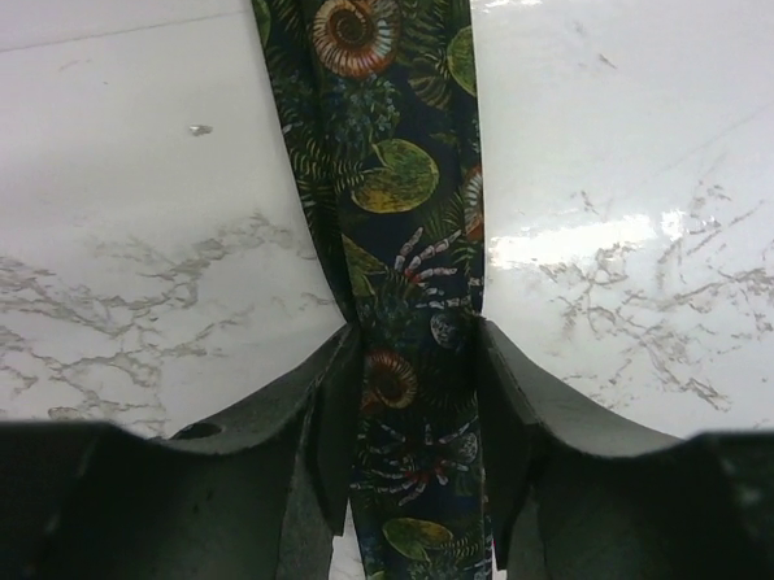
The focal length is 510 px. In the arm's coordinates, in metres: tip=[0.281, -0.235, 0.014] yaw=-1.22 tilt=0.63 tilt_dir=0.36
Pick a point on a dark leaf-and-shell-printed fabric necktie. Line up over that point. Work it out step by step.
Dark leaf-and-shell-printed fabric necktie: pixel (368, 35)
Spot straight below the gripper: (417, 334)
Error right in the picture ≈ -0.011 m
Error up in the picture ≈ 0.081 m
Picture right, in the arm's axes = (cos(yaw), sin(yaw)) = (cos(-1.22), sin(-1.22)) = (0.344, -0.939)
Picture up, in the arm's axes = (-sin(yaw), cos(yaw)) = (0.939, 0.344)
Move = error right · picture right + error up · picture up = -0.011 · (0.344, -0.939) + 0.081 · (0.939, 0.344) = (0.072, 0.038) m
New position = tip + move = (0.281, -0.235) + (0.072, 0.038) = (0.353, -0.197) m
Length of the move = √(0.072² + 0.038²) = 0.081 m
Lined up before moving (within 0.02 m)? 0.081 ≥ 0.02, so no
